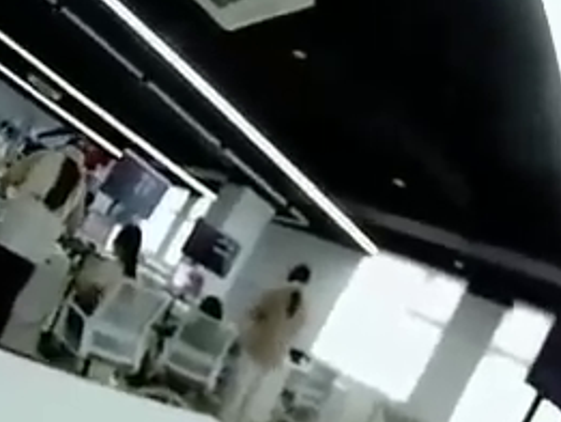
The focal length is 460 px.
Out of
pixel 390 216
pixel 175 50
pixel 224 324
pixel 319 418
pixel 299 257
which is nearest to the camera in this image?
pixel 224 324

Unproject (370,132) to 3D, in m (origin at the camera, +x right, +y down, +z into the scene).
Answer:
(0.724, -0.673, 3.789)

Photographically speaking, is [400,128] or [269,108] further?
[269,108]

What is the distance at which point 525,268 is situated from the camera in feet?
12.629

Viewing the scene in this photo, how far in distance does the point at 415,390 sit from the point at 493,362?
3.021 ft

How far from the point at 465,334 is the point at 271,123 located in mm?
3108

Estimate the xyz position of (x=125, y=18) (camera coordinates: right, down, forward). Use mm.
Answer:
(-1428, -1684, 3527)

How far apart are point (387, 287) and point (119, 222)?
351.3 cm

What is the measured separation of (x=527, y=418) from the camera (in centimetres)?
94.1

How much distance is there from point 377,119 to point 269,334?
6.257 ft

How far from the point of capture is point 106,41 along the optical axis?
4.589m

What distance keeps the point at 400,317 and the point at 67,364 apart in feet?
12.519

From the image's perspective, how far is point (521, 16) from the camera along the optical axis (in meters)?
1.897

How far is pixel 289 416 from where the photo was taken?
4.426 meters

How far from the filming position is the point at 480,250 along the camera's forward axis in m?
4.210

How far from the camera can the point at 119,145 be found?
6622 millimetres

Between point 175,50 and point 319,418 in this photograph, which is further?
point 319,418

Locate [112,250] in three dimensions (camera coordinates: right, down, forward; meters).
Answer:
(-1.159, 0.197, 2.974)

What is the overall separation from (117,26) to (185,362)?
3.310 metres

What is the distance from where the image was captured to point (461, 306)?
4.832 metres

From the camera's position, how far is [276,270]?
21.636 feet

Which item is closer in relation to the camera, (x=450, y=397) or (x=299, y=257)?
(x=450, y=397)

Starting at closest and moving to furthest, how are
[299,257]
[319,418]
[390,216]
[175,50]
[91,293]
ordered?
[91,293] → [175,50] → [319,418] → [390,216] → [299,257]
